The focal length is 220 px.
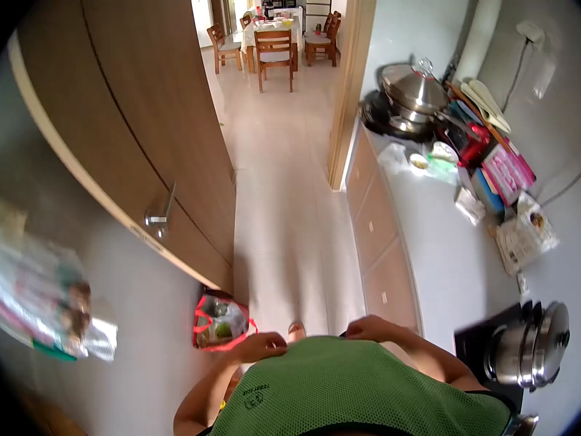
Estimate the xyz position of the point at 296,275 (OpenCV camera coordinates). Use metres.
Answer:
(0.036, 0.372, 1.417)

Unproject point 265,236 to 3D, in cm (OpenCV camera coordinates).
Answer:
(-17.2, 12.7, 155.0)

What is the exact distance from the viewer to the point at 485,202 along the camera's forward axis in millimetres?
702

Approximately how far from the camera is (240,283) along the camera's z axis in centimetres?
140.5

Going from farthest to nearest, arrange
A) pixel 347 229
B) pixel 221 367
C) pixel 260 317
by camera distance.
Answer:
1. pixel 347 229
2. pixel 260 317
3. pixel 221 367

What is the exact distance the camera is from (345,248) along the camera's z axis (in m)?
1.516

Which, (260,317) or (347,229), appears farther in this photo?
(347,229)

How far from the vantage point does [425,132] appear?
0.888 m

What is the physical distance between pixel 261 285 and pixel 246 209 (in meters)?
0.586

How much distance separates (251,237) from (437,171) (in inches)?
47.71

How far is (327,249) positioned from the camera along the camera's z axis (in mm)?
1499

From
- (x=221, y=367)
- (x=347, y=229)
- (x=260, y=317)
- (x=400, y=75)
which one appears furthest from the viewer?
(x=347, y=229)

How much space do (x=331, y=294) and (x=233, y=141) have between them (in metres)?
1.635

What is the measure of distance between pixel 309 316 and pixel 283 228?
63.7 cm

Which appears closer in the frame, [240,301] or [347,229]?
[240,301]

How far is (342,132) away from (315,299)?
105.6cm

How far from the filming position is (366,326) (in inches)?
17.16

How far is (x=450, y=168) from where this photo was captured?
0.825 meters

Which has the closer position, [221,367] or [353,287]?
[221,367]

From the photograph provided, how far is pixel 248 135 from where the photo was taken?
6.887 ft

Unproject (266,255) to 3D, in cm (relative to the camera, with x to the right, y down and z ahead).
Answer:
(-16.0, 25.1, 146.9)

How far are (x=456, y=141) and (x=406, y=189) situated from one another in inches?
20.93

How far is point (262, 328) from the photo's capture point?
4.064 feet
